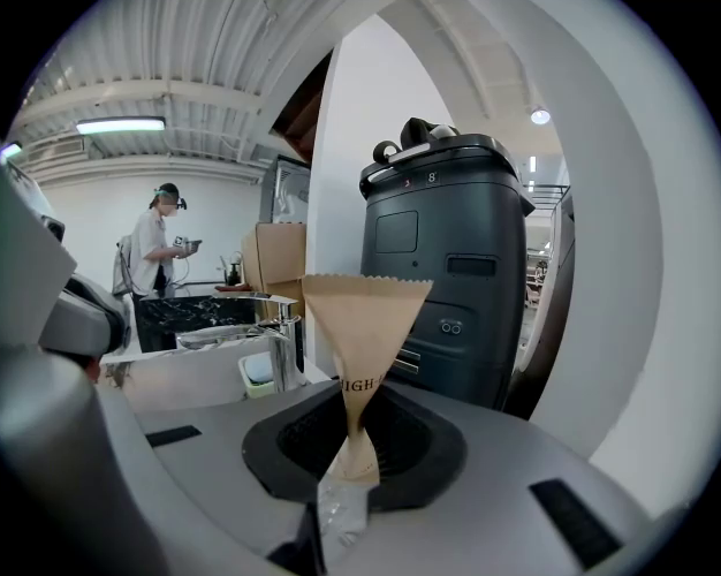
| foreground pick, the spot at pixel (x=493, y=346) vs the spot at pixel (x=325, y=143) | the spot at pixel (x=493, y=346) |
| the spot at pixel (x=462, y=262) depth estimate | 39.0 cm |
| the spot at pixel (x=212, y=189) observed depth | 208.6 cm |
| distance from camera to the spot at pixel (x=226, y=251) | 241.1 cm |
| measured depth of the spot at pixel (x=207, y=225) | 215.2 cm |
